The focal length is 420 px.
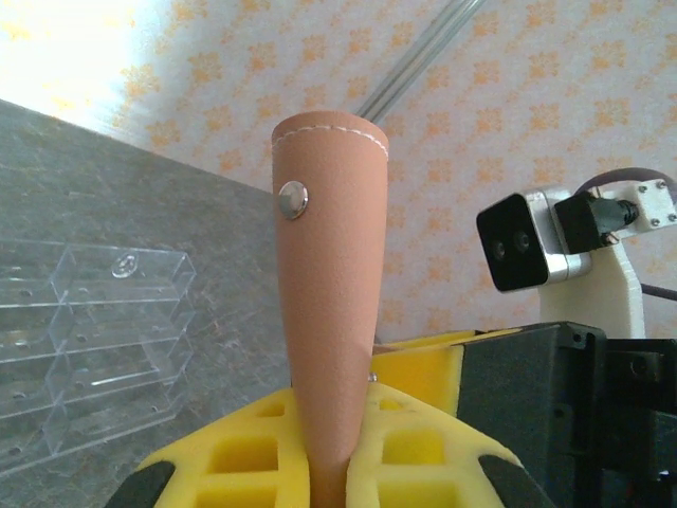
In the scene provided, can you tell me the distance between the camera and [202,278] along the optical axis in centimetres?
52.1

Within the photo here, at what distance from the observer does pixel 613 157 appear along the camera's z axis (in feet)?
2.094

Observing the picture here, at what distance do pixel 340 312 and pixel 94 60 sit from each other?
0.609 metres

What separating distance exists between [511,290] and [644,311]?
0.503 metres

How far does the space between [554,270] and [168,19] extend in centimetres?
57.8

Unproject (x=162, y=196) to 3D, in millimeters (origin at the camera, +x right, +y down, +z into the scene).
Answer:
(-245, -84, 593)

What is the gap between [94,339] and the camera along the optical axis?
0.973ft

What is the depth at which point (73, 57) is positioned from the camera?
1.685 feet

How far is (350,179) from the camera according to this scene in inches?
2.86

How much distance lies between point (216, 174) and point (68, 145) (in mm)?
285

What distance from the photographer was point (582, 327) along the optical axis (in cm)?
14.1

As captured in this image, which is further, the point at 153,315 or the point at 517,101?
the point at 517,101

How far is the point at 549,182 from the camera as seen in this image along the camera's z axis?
682 mm

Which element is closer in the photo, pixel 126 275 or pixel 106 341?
pixel 106 341

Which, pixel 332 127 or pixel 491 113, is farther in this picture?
pixel 491 113

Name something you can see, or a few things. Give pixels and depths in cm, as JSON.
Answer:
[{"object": "card holder", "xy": [329, 266], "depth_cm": 7.1}]

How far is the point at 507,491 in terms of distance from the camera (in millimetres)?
54

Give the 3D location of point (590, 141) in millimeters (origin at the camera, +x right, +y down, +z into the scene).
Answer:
(411, -181, 658)
